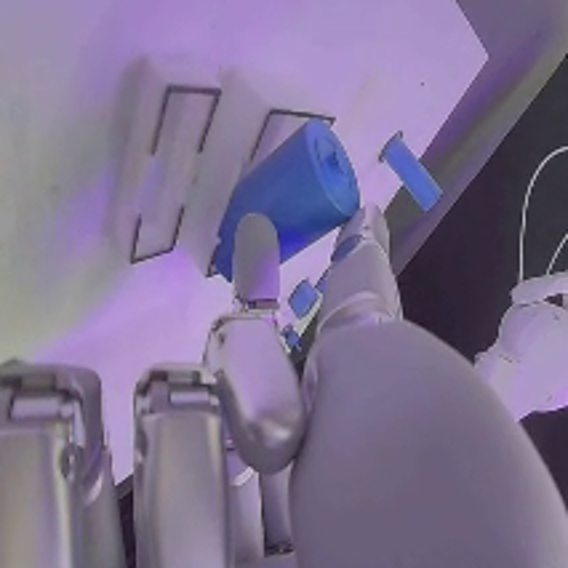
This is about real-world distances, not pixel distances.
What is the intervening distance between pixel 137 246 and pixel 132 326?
0.198 feet

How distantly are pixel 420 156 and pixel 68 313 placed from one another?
10.99 inches

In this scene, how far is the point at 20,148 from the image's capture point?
77 millimetres

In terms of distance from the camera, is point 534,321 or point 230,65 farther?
point 534,321

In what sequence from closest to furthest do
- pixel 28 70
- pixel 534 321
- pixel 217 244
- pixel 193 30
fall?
pixel 28 70 → pixel 193 30 → pixel 217 244 → pixel 534 321

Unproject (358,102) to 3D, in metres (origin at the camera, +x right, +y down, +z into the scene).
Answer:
(0.036, -0.074, 0.172)

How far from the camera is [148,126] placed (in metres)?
0.095

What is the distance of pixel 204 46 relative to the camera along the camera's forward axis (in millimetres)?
98

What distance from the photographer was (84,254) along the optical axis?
11.7cm

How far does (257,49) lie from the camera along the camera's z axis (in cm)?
11.2

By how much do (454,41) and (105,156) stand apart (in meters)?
0.204

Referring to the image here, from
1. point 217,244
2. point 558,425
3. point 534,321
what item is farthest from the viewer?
point 558,425

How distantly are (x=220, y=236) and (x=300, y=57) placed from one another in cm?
6.2

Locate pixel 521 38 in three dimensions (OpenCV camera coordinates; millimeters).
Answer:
(216, -194, 269)

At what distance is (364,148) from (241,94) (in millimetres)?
108

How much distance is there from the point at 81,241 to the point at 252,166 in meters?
0.062

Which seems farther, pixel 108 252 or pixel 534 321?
pixel 534 321

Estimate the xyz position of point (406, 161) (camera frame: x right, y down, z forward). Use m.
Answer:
(0.073, -0.061, 0.207)

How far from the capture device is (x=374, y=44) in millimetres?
148

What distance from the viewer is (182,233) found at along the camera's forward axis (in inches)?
5.06

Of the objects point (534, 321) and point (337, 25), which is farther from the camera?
point (534, 321)

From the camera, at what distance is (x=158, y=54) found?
0.296ft

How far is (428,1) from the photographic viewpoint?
14.9cm
